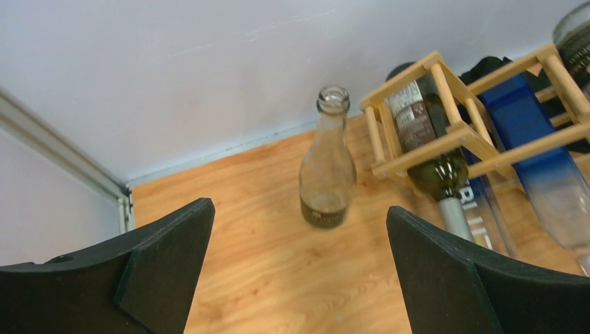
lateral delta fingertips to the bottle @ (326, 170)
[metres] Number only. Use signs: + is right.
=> 0.030
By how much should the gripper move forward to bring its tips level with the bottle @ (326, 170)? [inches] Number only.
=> 6.1
